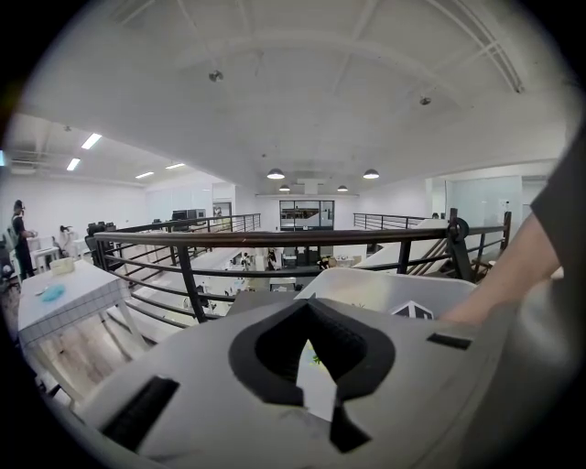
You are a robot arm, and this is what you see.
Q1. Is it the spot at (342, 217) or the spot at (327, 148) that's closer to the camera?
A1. the spot at (327, 148)

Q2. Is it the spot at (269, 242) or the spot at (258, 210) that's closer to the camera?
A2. the spot at (269, 242)

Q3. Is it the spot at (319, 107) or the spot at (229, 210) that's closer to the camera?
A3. the spot at (319, 107)

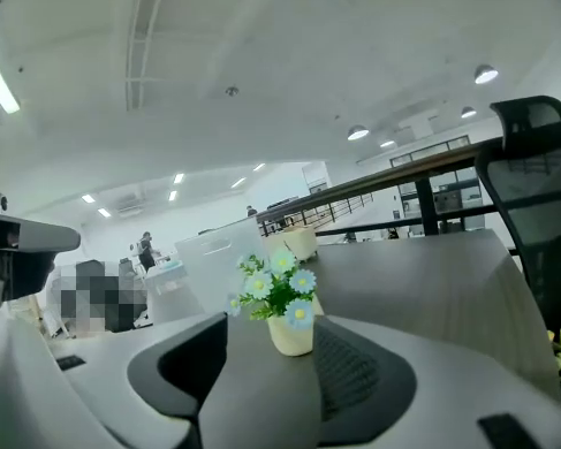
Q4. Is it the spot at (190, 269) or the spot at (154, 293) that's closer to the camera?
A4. the spot at (190, 269)

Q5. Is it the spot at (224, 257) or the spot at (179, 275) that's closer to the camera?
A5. the spot at (224, 257)

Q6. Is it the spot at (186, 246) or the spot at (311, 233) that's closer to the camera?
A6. the spot at (186, 246)

